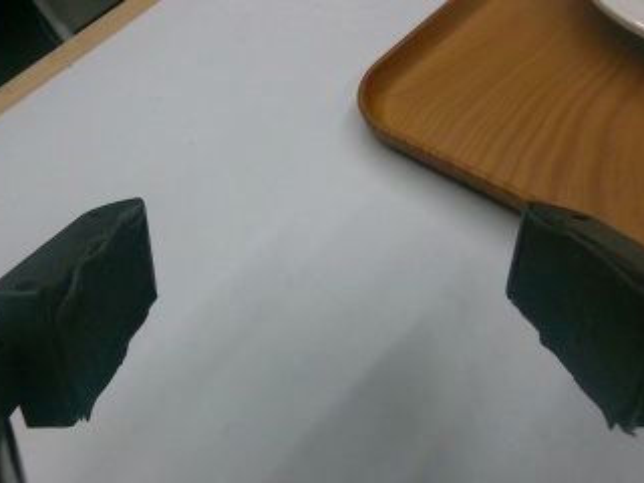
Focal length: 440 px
[INFO] the spot at x=194, y=274 depth from viewpoint: 17.3 cm
[INFO] nearer item, the spot at x=105, y=270 vs the spot at x=194, y=246: the spot at x=105, y=270
[INFO] true distance the spot at x=31, y=365 to the tray at x=520, y=121: 17.8 cm
